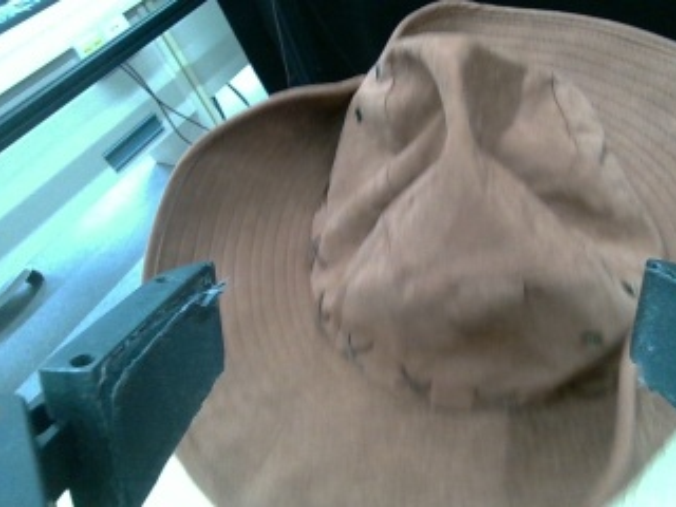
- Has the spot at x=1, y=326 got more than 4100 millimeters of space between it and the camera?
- no
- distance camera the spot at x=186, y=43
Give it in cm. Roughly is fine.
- 144 centimeters.
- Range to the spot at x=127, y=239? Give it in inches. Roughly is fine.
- Roughly 71 inches.
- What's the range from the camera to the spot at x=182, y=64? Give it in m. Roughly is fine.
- The camera is 1.45 meters from the spot at x=182, y=64.
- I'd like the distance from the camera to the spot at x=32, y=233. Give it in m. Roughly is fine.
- The spot at x=32, y=233 sits about 1.34 meters away.
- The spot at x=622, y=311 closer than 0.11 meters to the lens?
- no
